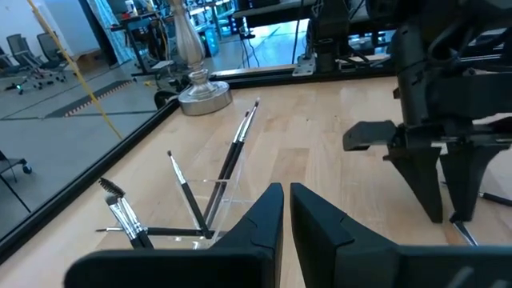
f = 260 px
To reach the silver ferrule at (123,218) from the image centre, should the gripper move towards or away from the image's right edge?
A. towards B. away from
B
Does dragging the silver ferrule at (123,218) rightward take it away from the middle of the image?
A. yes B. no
B
